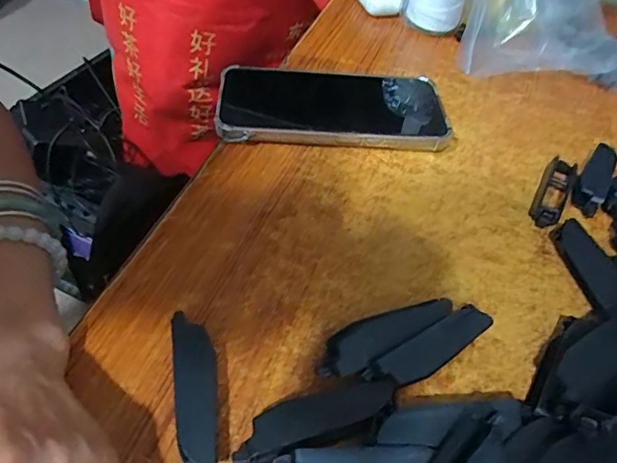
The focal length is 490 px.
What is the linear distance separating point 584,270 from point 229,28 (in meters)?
0.450

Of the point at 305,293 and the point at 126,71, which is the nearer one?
the point at 305,293

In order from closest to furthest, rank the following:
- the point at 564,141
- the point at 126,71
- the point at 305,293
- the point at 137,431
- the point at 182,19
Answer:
the point at 137,431 < the point at 305,293 < the point at 564,141 < the point at 182,19 < the point at 126,71

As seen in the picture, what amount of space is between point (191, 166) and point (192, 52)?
0.190 metres

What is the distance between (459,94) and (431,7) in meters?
0.103

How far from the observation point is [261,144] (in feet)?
1.097

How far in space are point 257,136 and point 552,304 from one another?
0.688 ft

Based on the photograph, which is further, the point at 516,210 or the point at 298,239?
the point at 516,210

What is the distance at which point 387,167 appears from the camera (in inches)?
13.31

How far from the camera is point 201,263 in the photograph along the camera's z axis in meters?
0.273

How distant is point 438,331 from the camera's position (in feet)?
0.776

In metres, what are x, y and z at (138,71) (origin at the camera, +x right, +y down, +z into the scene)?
(-0.211, -0.199, 0.611)

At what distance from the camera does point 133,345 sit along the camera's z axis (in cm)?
23.4

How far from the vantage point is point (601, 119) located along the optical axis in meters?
0.410

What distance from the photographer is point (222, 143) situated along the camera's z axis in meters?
0.335

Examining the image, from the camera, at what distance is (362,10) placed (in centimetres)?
48.3

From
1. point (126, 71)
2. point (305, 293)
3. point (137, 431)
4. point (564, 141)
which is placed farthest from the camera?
point (126, 71)

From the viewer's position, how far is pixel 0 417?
0.154 m

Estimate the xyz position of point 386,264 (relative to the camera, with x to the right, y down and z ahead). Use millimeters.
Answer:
(45, 19, 282)

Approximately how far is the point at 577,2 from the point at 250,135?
0.413 metres

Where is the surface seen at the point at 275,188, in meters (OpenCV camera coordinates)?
(-0.021, -0.027, 0.314)

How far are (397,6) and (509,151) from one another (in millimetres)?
190

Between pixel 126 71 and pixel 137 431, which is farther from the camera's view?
pixel 126 71
